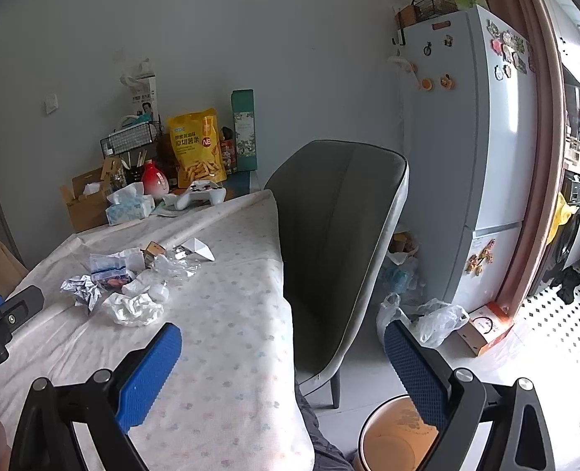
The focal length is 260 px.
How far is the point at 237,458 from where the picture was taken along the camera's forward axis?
152 millimetres

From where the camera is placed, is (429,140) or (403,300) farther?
(403,300)

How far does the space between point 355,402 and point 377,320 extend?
0.357 m

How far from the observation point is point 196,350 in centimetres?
26.5

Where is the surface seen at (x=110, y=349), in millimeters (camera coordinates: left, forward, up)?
(238, 253, -149)

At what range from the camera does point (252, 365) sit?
24.6 centimetres

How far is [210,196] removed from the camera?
26.11 inches

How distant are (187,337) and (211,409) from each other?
0.355 ft

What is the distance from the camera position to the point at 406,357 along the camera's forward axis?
0.086 metres

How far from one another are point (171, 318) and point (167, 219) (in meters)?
0.390

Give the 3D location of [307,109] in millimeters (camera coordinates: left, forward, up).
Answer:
(-82, 1040, 560)

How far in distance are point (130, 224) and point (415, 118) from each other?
3.870ft

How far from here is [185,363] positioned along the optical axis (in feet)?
0.805

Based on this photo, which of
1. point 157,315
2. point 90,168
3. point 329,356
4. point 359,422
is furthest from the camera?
point 90,168

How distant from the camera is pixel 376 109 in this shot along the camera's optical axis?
1.053m

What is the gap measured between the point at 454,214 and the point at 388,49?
823 millimetres

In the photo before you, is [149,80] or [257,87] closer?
[149,80]

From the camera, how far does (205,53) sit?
86.4 centimetres

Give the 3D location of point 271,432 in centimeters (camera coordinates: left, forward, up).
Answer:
(1.5, 17.9, -17.6)

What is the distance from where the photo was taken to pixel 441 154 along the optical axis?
2.865ft

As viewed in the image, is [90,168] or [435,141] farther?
[90,168]

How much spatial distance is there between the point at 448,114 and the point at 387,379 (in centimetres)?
108.6

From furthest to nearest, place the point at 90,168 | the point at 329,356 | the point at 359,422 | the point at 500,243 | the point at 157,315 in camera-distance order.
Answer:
the point at 90,168, the point at 500,243, the point at 359,422, the point at 329,356, the point at 157,315
